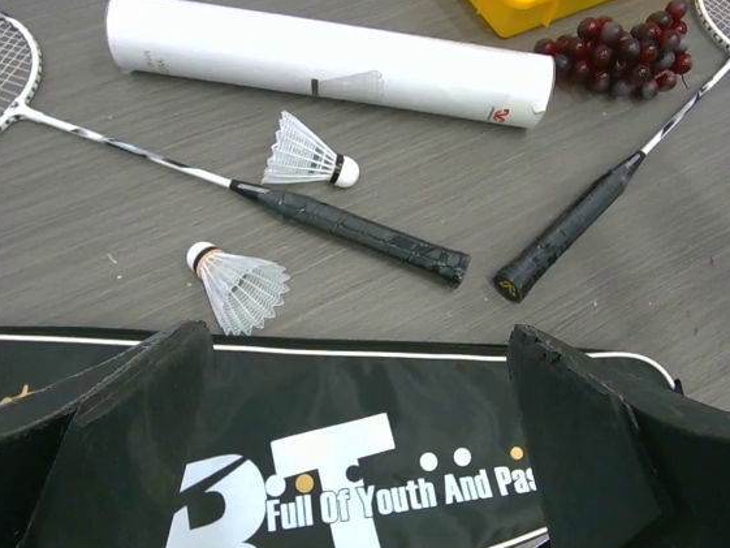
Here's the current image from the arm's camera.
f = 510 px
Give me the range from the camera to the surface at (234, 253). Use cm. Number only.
41.9
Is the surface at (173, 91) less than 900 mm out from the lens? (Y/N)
Y.
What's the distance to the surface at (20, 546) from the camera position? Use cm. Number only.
7.1
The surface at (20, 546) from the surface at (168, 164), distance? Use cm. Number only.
40.8
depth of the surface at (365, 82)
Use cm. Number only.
44.7
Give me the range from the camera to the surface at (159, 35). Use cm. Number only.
44.1
